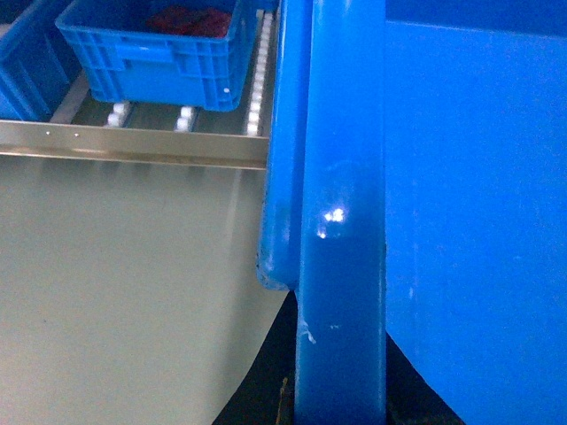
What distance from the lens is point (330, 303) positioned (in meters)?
0.065

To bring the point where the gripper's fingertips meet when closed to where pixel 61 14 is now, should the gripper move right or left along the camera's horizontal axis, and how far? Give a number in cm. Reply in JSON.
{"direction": "left", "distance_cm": 46.1}

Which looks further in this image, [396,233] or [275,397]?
[396,233]

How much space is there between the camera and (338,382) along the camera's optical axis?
65mm

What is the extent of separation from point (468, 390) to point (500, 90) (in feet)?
0.680

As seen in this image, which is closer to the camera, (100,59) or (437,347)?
(437,347)

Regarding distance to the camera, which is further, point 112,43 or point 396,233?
point 112,43

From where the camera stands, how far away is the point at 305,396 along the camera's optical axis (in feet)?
0.202

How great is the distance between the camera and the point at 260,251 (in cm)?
8.4

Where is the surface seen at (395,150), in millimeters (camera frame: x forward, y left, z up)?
(248, -72, 48)

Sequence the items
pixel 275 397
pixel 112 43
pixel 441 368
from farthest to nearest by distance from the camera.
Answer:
pixel 112 43 → pixel 441 368 → pixel 275 397

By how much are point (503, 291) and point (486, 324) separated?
26mm

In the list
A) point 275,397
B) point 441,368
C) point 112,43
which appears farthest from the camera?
point 112,43

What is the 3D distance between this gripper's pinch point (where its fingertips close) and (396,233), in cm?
15.2

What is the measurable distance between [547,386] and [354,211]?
241 millimetres

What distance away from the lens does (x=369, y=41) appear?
0.074m

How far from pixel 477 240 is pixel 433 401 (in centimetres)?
19.8

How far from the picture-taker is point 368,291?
2.57 inches

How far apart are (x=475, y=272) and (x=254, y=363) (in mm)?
202

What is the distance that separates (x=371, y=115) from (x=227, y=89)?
76.6cm

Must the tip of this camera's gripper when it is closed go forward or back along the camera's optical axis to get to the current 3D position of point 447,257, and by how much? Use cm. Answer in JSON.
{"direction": "forward", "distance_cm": 13.0}

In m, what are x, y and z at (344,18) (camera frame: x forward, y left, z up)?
(0.075, -0.011, 0.043)

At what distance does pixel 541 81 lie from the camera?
10.54 inches

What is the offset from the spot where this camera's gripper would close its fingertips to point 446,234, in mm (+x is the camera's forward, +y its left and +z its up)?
(135, -93, 14)

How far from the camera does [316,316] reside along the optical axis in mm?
64

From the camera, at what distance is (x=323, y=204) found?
6.8 centimetres

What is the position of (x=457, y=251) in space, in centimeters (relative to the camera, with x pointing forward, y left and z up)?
(23.1, -10.7, -2.0)
